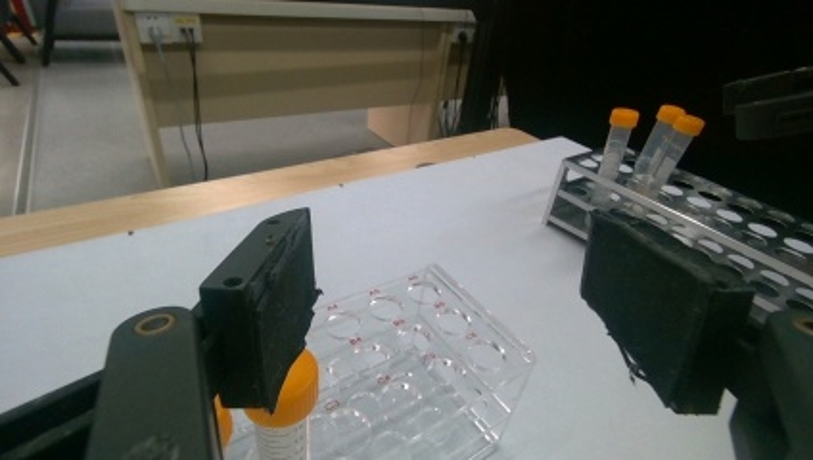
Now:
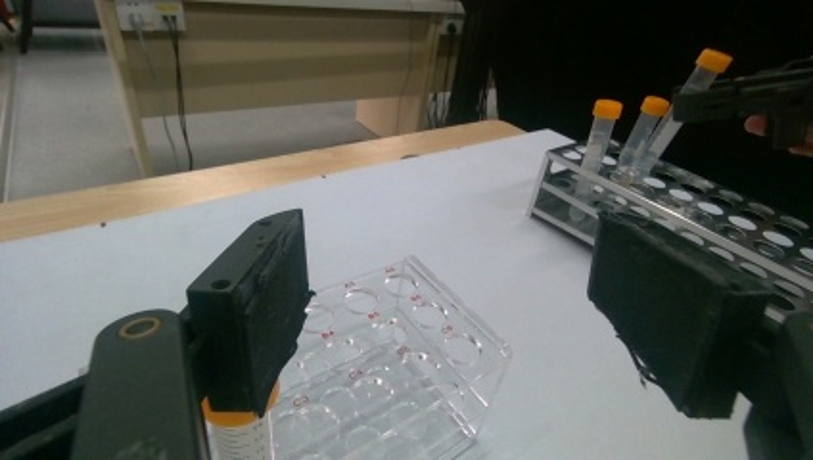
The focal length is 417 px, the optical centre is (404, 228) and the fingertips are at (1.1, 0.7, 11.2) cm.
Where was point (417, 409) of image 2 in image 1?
[440, 414]
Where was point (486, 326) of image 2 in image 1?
[508, 333]
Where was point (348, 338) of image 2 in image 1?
[374, 344]
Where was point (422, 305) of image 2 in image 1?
[445, 312]
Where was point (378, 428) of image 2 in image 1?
[403, 433]
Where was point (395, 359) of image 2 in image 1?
[419, 365]
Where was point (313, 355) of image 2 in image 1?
[339, 360]
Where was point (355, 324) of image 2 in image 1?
[380, 331]
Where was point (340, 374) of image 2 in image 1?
[367, 379]
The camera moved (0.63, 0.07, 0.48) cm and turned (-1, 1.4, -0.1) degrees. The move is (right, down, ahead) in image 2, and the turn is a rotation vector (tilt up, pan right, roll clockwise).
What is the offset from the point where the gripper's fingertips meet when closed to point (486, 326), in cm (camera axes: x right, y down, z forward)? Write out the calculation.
In image 1: (508, 333)
Lens distortion: small
With the camera's turn undone = (508, 333) rotated by (1, -1.4, 0.1) degrees = (497, 325)
Shift in x = 497 - 486 = 11 px
Pixels from centre = 497 - 404 = 93 px
Depth = (focal length · move right - pixels from centre · move ahead) / shift = (417 · 0.63 - 93 · 0.48) / 11 = (262.71 - 44.64) / 11 = 218.07 / 11 = 19.8 cm
Right of the camera = (x - centre x) · depth / focal length = (486 - 404) · 19.8 / 417 = 3.9 cm
Down from the camera = (y - centre y) · depth / focal length = (326 - 228) · 19.8 / 417 = 4.7 cm
From the fingertips = (right, down, depth) - fingertips = (3.9, 4.7, 19.8) - (1.1, 0.7, 11.2) = (2.8, 4.0, 8.6) cm
Between the fingers? no
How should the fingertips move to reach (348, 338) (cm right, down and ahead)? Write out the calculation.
In image 1: (374, 344)
Lens distortion: small
With the camera's turn undone = (374, 344) rotated by (1, -1.4, 0.1) degrees = (364, 336)
Shift in x = 364 - 348 = 16 px
Pixels from centre = 364 - 404 = -40 px
Depth = (focal length · move right - pixels from centre · move ahead) / shift = (417 · 0.63 - (-40) · 0.48) / 16 = (262.71 - (-19.2)) / 16 = 281.91 / 16 = 17.6 cm
Right of the camera = (x - centre x) · depth / focal length = (348 - 404) · 17.6 / 417 = -2.4 cm
Down from the camera = (y - centre y) · depth / focal length = (338 - 228) · 17.6 / 417 = 4.6 cm
From the fingertips = (right, down, depth) - fingertips = (-2.4, 4.6, 17.6) - (1.1, 0.7, 11.2) = (-3.5, 3.9, 6.4) cm
Between the fingers? no
